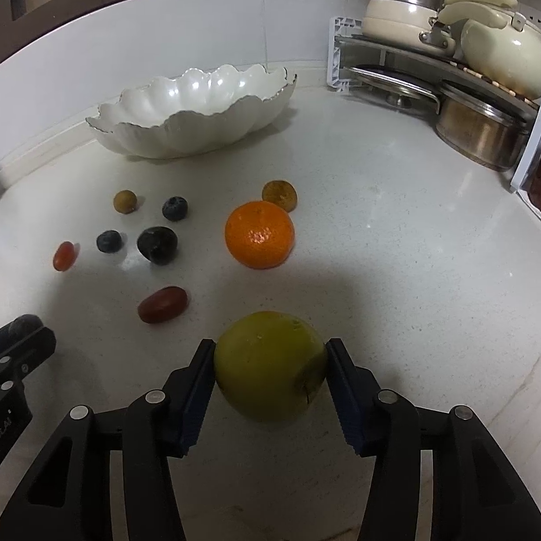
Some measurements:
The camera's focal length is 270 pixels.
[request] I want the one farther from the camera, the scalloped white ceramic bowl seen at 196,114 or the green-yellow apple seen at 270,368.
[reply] scalloped white ceramic bowl
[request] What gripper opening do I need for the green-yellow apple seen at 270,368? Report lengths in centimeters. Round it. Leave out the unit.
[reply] 4
